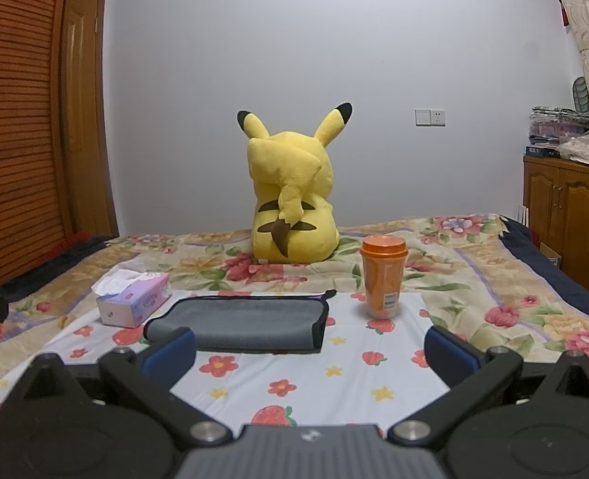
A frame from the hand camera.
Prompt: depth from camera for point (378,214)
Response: 1908 mm

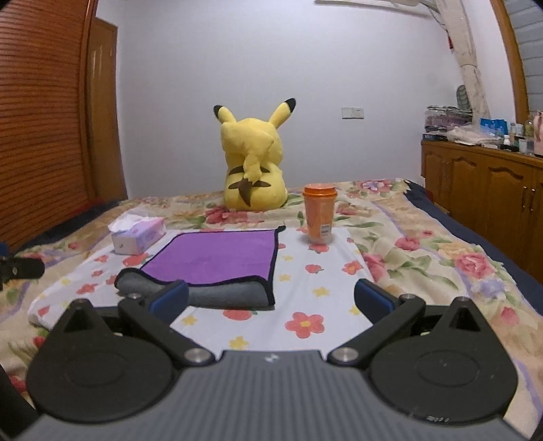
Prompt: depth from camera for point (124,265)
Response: 521 mm

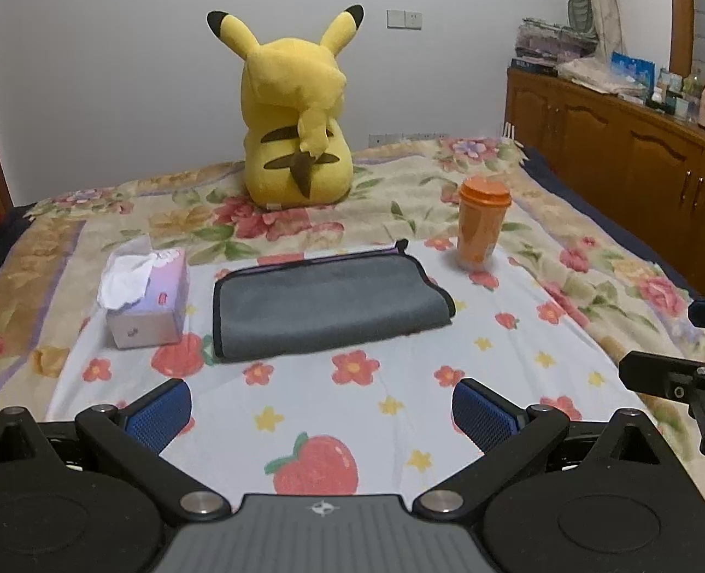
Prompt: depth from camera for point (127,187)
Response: 950 mm

